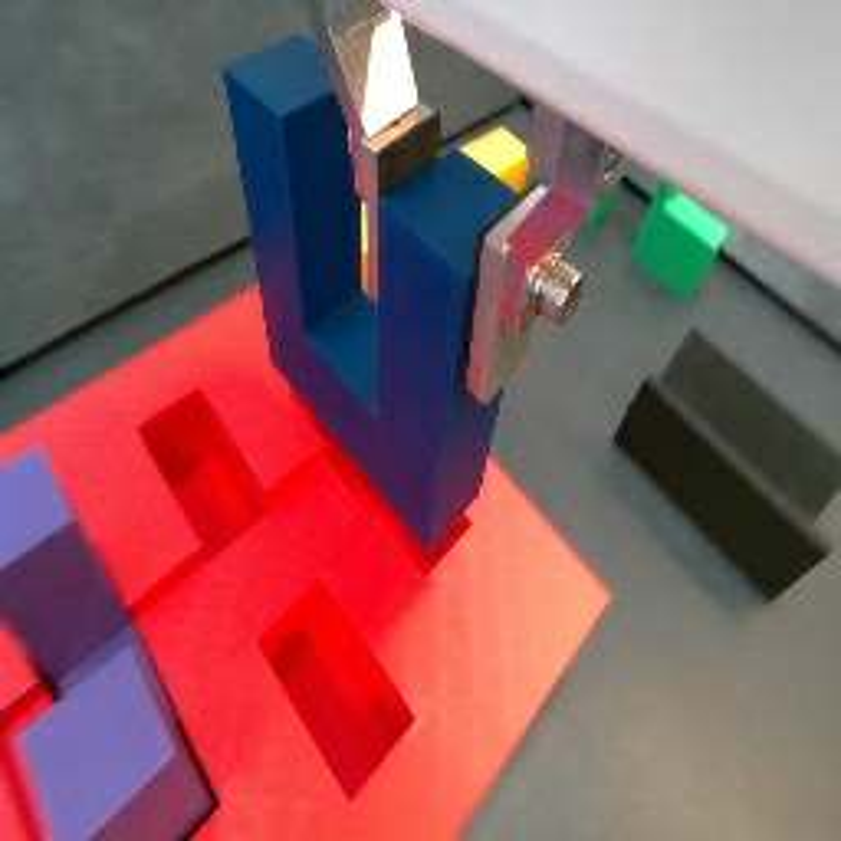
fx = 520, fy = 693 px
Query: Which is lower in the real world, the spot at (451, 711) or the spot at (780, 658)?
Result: The spot at (780, 658)
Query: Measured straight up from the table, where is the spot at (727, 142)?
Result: About 23.8 cm
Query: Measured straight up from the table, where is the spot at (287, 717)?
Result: About 5.3 cm
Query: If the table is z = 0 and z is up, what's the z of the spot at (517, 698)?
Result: About 5.3 cm
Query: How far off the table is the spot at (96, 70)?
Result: About 8.8 cm
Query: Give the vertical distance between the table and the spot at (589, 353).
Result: About 0.0 cm
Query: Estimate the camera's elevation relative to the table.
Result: About 26.5 cm
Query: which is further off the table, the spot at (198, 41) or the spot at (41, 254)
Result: The spot at (198, 41)
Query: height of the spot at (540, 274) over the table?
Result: About 19.6 cm
